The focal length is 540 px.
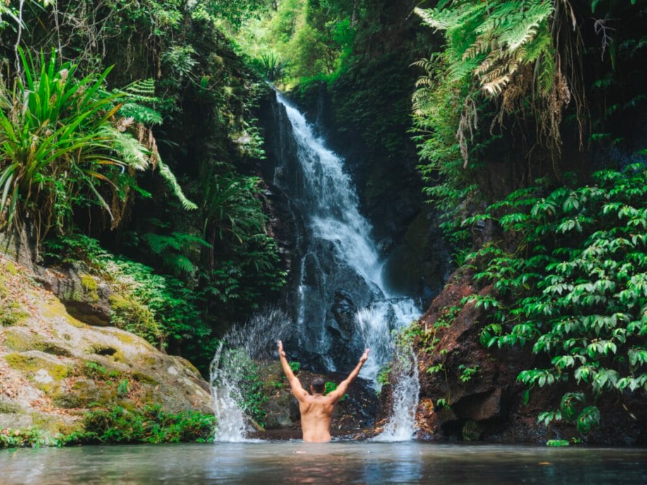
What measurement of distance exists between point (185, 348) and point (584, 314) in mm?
7931

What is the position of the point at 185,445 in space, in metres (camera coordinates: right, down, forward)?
(-1.54, 2.26, 6.06)

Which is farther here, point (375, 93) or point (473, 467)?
point (375, 93)

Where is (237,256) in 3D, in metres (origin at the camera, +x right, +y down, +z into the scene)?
(-2.17, 0.34, 13.81)

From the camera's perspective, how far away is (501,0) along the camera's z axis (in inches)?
278

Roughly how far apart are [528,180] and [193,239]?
698 centimetres

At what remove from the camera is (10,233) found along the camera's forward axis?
316 inches

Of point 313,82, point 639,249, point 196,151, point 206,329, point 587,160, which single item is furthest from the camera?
point 313,82

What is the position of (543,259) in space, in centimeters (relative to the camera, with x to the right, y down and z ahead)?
(281, 22, 695)

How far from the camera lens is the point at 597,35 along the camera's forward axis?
704cm

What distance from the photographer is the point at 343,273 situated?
15.2 m

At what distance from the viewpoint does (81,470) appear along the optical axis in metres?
3.59

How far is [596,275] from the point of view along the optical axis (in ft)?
20.2

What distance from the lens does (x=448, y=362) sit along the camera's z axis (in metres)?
7.33

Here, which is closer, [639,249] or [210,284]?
[639,249]

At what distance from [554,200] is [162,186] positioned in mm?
8215

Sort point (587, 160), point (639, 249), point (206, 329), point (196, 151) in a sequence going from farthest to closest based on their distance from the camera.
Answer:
point (196, 151)
point (206, 329)
point (587, 160)
point (639, 249)

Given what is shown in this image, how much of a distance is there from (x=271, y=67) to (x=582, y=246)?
63.7 feet

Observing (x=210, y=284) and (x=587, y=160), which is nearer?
(x=587, y=160)

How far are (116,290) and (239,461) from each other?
6090 mm

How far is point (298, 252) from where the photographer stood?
15516 millimetres

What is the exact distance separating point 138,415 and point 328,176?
1251cm

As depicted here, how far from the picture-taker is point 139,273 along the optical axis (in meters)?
10.3
